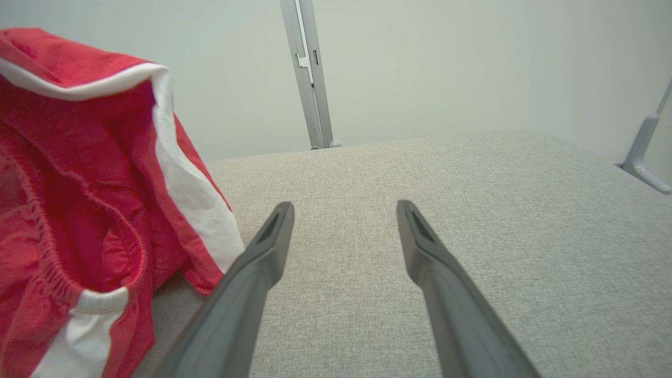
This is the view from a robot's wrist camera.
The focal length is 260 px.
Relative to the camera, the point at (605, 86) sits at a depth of 0.649 m.
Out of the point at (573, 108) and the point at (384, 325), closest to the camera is the point at (384, 325).
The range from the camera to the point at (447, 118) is 0.724 m.
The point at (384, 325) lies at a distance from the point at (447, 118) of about 0.675 m.
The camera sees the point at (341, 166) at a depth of 0.383 m.
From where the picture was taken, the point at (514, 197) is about 0.280 m away.
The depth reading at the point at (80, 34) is 0.636 m.
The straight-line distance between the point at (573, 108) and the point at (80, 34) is 1.334 m.
